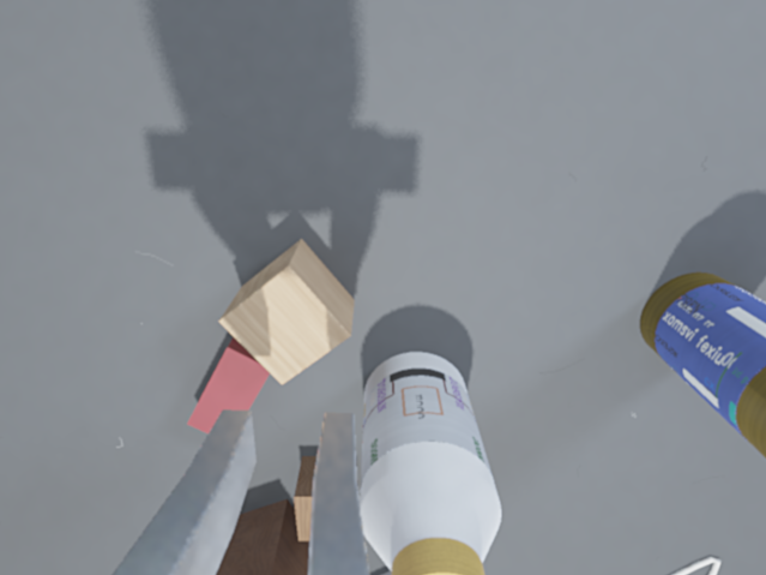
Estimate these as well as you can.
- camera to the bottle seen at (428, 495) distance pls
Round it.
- Approx. 17 cm.
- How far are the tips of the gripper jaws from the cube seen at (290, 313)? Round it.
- Approx. 5 cm.
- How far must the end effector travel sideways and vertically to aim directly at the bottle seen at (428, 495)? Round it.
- Right by 5 cm, down by 2 cm.
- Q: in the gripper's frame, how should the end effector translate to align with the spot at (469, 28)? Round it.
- Right by 6 cm, up by 12 cm.
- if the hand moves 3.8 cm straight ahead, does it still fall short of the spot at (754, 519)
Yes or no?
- Yes.
